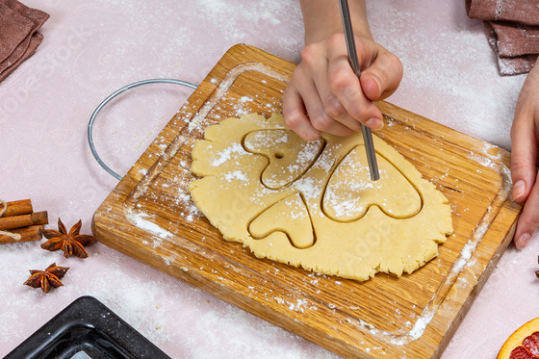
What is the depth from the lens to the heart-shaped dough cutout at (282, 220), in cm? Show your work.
Opposite edges: (248, 227), (313, 227)
Physical size parallel to the image plane ≈ 4.3 cm
Size in pixels = 313 - 248 = 65 px
Focal length ≈ 1280 px
Depth = focal length × physical size / size in pixels = 1280 × 4.3 / 65 = 84.7 cm
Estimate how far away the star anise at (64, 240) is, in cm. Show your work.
Opposite edges: (44, 236), (93, 236)
Physical size parallel to the image plane ≈ 3.4 cm
Size in pixels = 93 - 44 = 49 px
Depth = focal length × physical size / size in pixels = 1280 × 3.4 / 49 = 88.8 cm
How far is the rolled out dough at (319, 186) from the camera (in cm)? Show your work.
Opposite edges: (191, 166), (451, 231)
Physical size parallel to the image plane ≈ 18.2 cm
Size in pixels = √((451 - 191)² + (231 - 166)²) = 268 px
Depth = focal length × physical size / size in pixels = 1280 × 18.2 / 268 = 86.9 cm
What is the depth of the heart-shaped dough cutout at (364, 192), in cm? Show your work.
Opposite edges: (322, 201), (421, 201)
Physical size parallel to the image plane ≈ 6.8 cm
Size in pixels = 421 - 322 = 99 px
Depth = focal length × physical size / size in pixels = 1280 × 6.8 / 99 = 87.9 cm
